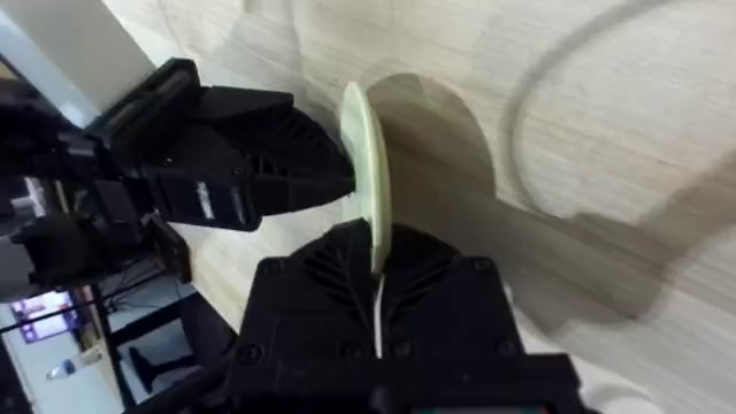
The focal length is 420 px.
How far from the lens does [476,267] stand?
0.15 metres

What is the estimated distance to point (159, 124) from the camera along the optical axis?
0.699 ft

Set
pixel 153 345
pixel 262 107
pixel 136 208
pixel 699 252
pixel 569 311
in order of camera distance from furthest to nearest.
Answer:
pixel 153 345
pixel 262 107
pixel 136 208
pixel 569 311
pixel 699 252

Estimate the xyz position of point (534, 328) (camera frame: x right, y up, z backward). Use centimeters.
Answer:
(8.0, -6.3, -20.7)

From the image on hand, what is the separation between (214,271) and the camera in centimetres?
48.0

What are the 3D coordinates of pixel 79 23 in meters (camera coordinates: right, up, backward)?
(-0.143, 0.087, -0.205)

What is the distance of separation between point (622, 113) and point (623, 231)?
46mm

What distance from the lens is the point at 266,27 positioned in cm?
27.9

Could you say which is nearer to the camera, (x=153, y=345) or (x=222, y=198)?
(x=222, y=198)

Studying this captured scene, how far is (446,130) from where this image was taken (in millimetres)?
206

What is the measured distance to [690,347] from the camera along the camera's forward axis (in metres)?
0.16

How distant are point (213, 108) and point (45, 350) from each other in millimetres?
2858

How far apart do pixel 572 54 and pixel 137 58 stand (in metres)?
0.22

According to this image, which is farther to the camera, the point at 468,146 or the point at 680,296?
the point at 468,146

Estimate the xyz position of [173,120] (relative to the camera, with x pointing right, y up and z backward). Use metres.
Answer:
(-0.106, 0.043, -0.223)

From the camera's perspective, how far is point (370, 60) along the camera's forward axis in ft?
0.74

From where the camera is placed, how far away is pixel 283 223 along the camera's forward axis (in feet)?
1.13

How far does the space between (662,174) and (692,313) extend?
5.5cm

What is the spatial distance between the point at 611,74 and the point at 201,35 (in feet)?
1.00

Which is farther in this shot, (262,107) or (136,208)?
(262,107)

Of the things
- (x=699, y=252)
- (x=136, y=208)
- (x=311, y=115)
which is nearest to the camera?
(x=699, y=252)

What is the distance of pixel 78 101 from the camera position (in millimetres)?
200

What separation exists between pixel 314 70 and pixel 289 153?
0.202ft
